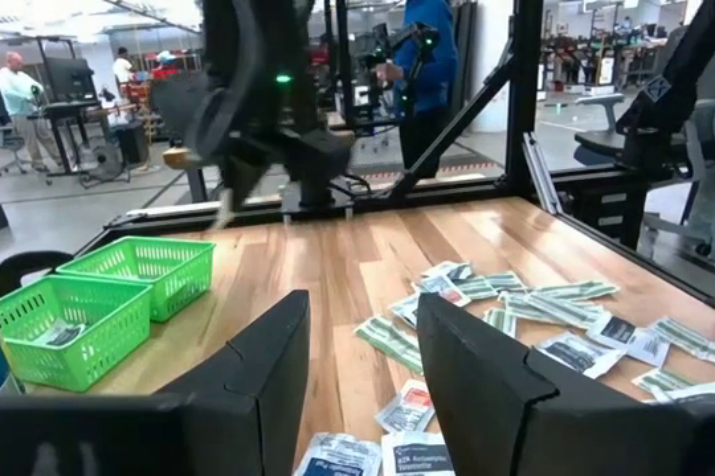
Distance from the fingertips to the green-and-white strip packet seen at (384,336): 12 in.
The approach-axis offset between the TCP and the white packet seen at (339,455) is 5 in.
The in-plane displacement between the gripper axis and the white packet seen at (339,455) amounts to 0 in left and 7 in down.
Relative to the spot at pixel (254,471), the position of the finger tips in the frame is higher.
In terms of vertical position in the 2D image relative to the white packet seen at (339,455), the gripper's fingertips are further up.
